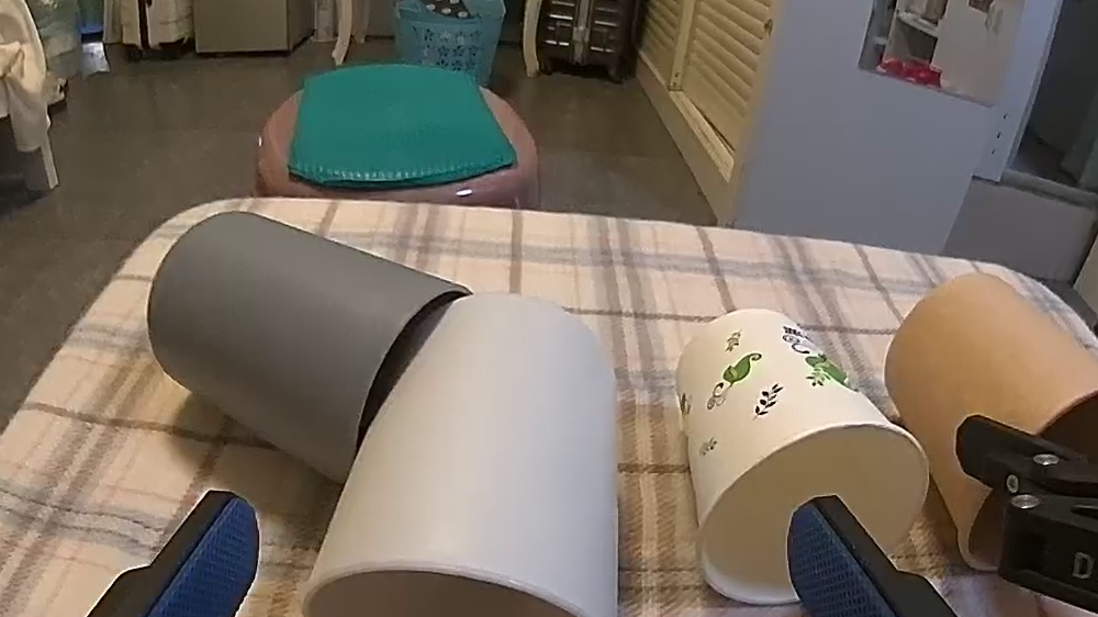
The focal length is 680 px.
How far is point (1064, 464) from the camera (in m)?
0.13
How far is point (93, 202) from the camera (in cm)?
135.6
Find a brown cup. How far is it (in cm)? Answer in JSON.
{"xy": [975, 349], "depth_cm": 19.9}
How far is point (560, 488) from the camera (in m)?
0.14
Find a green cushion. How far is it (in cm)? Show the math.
Position in the image: (395, 126)
Opposite edges: (296, 127), (498, 123)
Size in the image = √((498 - 296)² + (127 - 123)²) = 202 px
Physical size ≈ 18.5 cm
Depth = focal length · physical size / size in the image = 680 · 18.5 / 202 = 62.3 cm
